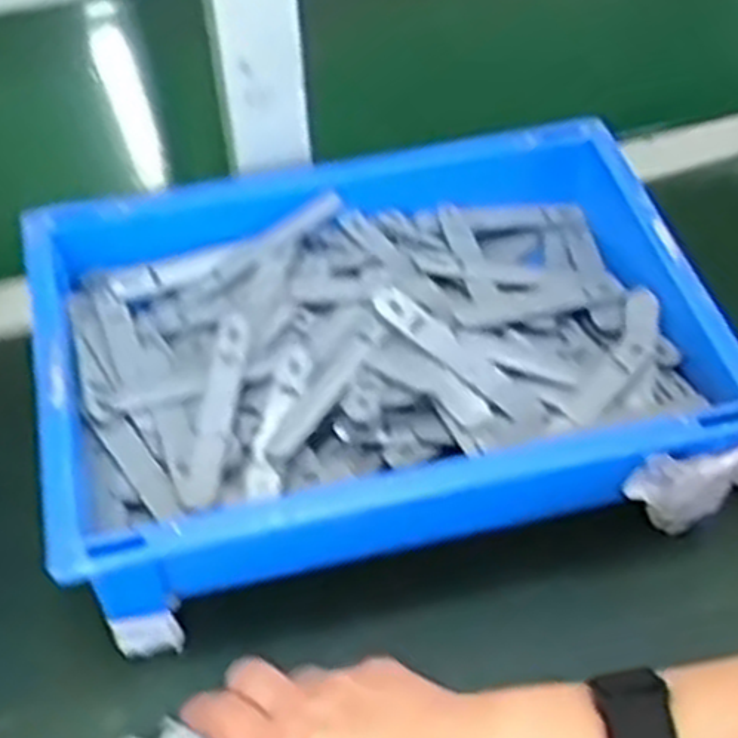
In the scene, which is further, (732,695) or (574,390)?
(574,390)

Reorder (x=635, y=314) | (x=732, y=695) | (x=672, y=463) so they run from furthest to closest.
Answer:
(x=635, y=314) > (x=672, y=463) > (x=732, y=695)

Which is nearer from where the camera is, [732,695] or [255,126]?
[732,695]

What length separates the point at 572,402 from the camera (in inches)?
20.85

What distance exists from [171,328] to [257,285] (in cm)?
4.8

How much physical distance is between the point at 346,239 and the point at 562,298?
4.57 inches

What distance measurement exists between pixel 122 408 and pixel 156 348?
0.039 m

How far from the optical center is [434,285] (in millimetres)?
563

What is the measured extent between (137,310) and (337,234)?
110 mm

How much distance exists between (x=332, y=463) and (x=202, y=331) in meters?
0.098

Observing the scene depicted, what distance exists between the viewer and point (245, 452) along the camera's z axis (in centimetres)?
50.7

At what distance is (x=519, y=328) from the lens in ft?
1.823

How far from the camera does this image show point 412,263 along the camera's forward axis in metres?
0.570

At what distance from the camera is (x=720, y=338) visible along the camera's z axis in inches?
20.14

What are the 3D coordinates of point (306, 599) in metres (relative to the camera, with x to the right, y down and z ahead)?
(-0.029, 0.104, 0.515)

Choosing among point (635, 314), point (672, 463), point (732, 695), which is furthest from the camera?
point (635, 314)

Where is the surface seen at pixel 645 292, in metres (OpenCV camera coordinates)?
(0.137, -0.038, 0.564)

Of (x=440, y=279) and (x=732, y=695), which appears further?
(x=440, y=279)

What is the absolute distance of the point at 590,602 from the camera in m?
0.523

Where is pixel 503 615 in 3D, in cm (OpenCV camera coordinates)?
(6.1, 11.3, 52.0)

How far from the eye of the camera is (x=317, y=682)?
0.449 m

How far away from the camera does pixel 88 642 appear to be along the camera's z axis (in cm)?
50.8

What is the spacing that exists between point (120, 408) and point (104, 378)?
2.0 cm
